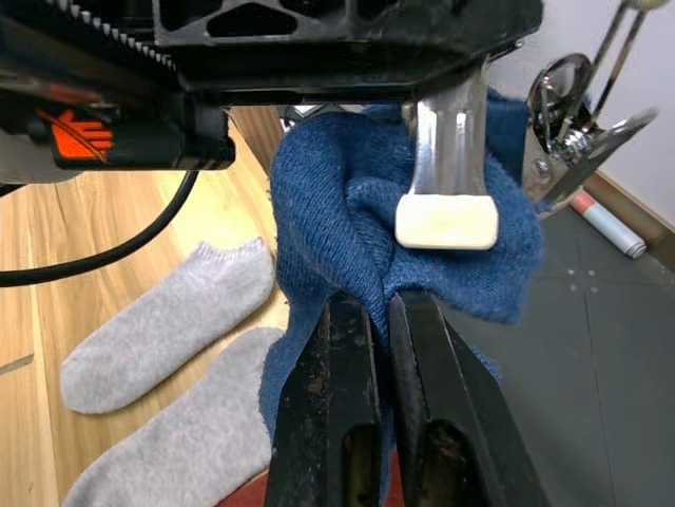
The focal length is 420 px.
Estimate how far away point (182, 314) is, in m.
0.325
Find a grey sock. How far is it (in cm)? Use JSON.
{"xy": [216, 287], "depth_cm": 33.1}
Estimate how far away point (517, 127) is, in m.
0.104
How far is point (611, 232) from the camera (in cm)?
100.1
